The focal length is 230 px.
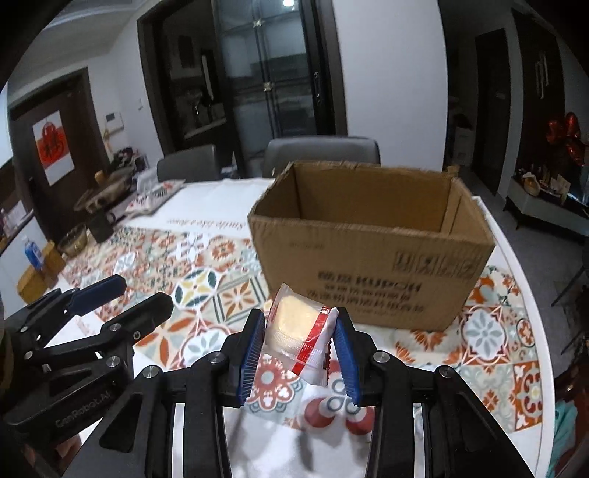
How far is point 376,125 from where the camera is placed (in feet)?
3.558

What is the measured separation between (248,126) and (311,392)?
165.6cm

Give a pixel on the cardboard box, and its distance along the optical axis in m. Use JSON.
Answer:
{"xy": [368, 249], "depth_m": 0.183}

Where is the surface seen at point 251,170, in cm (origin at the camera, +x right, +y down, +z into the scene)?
(-36.3, -65.3, 168.2)

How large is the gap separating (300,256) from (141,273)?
394 mm

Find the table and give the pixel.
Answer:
(515, 331)

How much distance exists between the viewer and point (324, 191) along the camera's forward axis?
1.034 feet

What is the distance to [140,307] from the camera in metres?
0.102

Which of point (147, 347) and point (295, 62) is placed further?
point (295, 62)

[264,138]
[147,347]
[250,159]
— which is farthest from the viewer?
[250,159]

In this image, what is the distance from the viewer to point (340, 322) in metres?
0.099

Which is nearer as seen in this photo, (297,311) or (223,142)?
(297,311)

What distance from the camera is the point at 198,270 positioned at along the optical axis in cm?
38.9

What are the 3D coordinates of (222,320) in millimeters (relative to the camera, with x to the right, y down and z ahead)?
(-107, 95, 300)

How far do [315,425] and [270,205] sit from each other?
0.244 m

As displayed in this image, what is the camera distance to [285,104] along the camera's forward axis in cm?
124.5

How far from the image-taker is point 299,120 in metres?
1.295

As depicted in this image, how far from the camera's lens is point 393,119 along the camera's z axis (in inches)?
40.24

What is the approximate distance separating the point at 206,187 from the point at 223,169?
186.8 centimetres

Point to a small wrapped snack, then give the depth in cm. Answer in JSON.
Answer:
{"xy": [296, 331], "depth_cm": 10.2}
